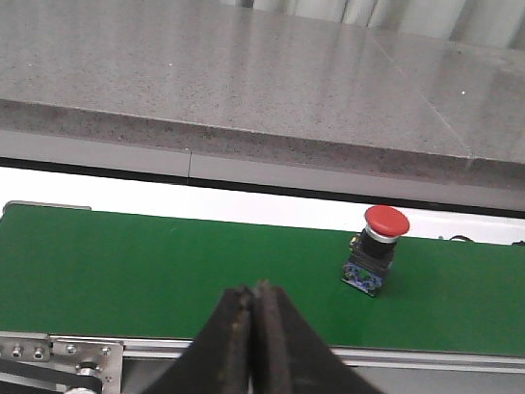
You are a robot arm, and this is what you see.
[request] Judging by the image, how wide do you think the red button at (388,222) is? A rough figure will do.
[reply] About 4 cm, judging by the image.
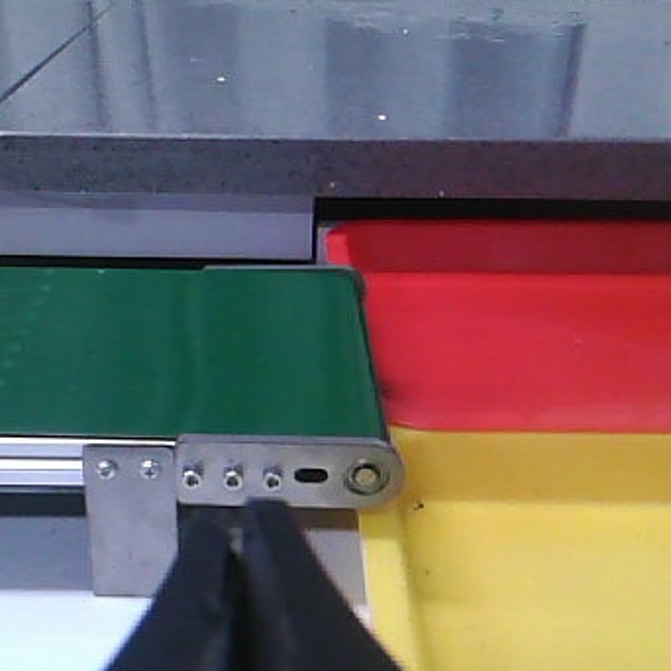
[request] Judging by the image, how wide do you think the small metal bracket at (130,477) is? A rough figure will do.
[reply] About 3 cm, judging by the image.
